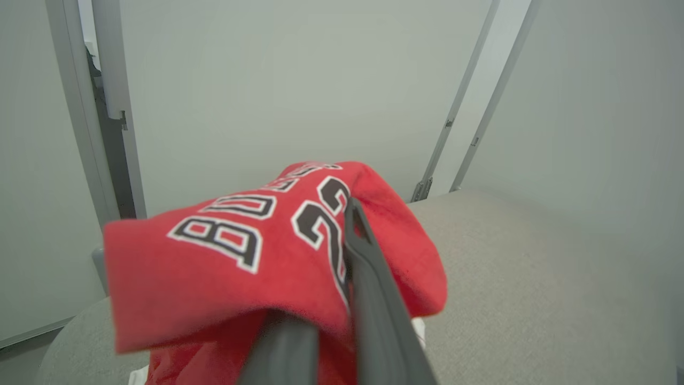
At what distance from the camera does the seat at (534, 278) appear? Use inches. -> 18.0
Give me the range from the camera to the surface at (456, 136). Use inches. -> 42.6
Say whether the surface at (443, 125) is located less than 20 inches from the camera that shot this. Reply YES or NO. -> NO.
Quick one: depth of the surface at (137, 59)? Use inches. -> 15.5
Answer this for the image: the surface at (168, 94) closer to the camera than the surface at (593, 103)? Reply YES or NO. -> YES.
Seen from the camera, which is farther off, the surface at (197, 182) or the surface at (472, 61)? -> surface at (472, 61)
